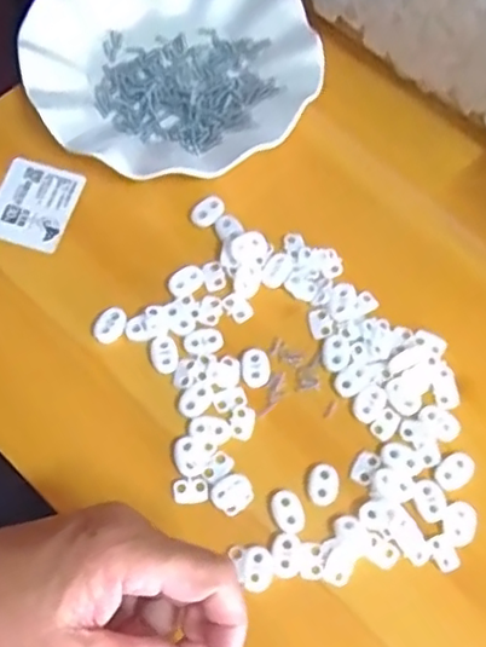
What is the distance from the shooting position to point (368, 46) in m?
0.520

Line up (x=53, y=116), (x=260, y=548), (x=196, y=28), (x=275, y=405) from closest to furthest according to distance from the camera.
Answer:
(x=260, y=548) < (x=275, y=405) < (x=53, y=116) < (x=196, y=28)

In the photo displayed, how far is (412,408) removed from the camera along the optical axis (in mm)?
414

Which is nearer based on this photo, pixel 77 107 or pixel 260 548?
pixel 260 548

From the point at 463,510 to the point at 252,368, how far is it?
0.137m

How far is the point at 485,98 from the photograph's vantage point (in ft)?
1.582

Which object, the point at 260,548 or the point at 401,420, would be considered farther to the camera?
the point at 401,420

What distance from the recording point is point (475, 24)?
0.454 metres

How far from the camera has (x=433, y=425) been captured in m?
0.409

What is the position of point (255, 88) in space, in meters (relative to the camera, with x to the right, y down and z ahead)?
(0.005, -0.147, 0.499)

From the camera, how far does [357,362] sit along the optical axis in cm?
42.3

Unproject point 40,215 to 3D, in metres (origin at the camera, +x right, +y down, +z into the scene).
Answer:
(-0.127, -0.065, 0.453)

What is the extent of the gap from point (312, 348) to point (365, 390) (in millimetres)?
38

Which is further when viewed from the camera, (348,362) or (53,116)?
(53,116)

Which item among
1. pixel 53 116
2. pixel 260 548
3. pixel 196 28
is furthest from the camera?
pixel 196 28

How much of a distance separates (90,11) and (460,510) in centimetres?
39.8

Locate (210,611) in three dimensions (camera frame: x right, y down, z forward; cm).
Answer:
(-1.3, 12.0, 28.6)

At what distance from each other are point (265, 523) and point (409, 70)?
1.023 feet

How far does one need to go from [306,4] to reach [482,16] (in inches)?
5.08

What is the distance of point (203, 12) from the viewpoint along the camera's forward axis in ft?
1.741

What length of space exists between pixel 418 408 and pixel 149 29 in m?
0.313

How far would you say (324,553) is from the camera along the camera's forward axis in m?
0.371

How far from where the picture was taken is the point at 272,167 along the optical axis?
20.28 inches
